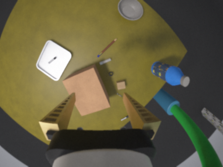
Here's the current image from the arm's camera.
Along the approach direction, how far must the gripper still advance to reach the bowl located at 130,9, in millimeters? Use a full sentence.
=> Along where the gripper points, the separation between its tips and the bowl located at 130,9 is 245 mm.
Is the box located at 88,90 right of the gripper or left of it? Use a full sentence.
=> Relative to the gripper, the box located at 88,90 is on the left.
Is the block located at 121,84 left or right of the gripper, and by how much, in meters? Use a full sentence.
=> The side-to-side move that centers the gripper on the block located at 121,84 is 0.089 m to the right.
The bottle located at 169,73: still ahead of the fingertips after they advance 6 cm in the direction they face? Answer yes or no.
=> Yes.
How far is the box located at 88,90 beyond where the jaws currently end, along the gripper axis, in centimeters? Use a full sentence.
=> Along the gripper's pointing direction, the box located at 88,90 lies ahead of the fingertips by 16.7 cm.
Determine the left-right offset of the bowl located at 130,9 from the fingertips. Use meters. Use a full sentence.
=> The off-center distance of the bowl located at 130,9 from the gripper centerline is 0.124 m to the right.
